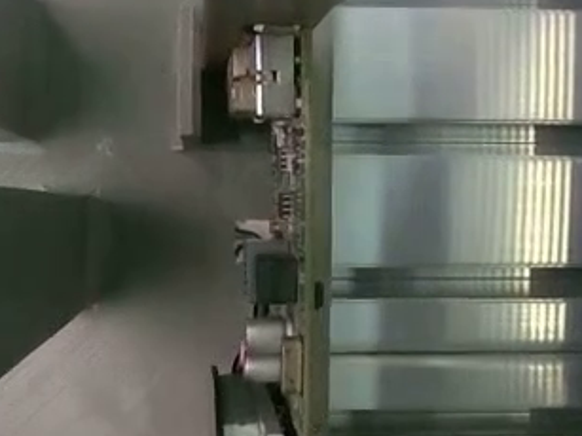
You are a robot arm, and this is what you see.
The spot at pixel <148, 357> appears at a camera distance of 198 millimeters.
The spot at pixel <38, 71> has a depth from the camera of 185 millimeters.
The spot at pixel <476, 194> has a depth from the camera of 211 millimeters.
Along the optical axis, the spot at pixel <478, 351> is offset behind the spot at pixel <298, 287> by 87 millimeters.
